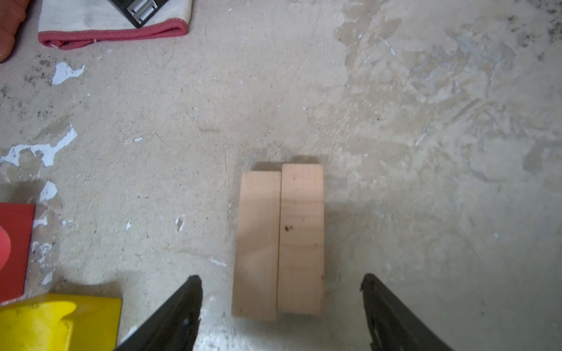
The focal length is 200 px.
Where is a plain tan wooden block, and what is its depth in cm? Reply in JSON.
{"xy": [301, 224], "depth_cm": 11.1}
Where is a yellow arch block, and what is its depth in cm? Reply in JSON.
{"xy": [69, 328], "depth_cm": 10.5}
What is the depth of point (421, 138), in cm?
12.7
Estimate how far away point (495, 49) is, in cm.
13.3
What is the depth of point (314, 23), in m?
0.153
